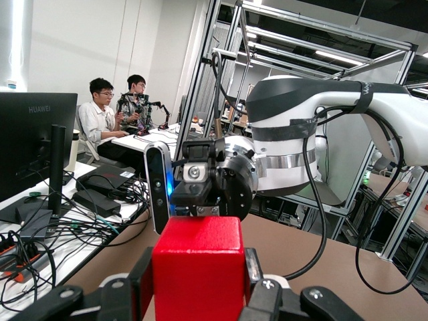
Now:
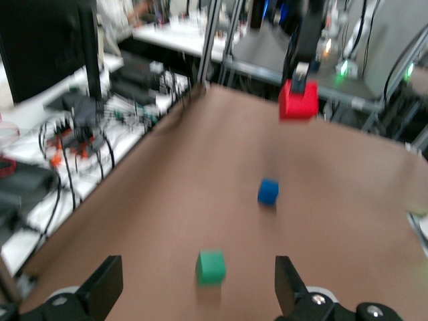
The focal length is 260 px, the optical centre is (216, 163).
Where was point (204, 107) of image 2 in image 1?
hidden
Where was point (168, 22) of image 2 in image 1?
[147, 133]
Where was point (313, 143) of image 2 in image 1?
[282, 254]
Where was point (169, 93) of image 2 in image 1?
[136, 203]
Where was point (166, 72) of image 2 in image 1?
[136, 180]
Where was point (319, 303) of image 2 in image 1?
on the gripper
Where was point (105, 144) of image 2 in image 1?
[48, 265]
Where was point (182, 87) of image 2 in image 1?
hidden
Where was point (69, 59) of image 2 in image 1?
[32, 172]
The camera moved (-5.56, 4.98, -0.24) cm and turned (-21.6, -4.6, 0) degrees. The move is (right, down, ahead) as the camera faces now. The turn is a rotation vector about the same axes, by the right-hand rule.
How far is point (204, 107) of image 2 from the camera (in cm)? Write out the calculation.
In image 1: hidden, so can't triangulate
Depth: about 119.8 cm
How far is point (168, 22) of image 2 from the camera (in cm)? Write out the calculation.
In image 1: (147, 133)
Lens distortion: small
Without the rotation = (147, 133) rotated by (21.6, 4.6, 0) degrees = (162, 25)
Disparity in x = 162 - 168 = -6 px, too small to triangulate
Depth: about 268.7 cm
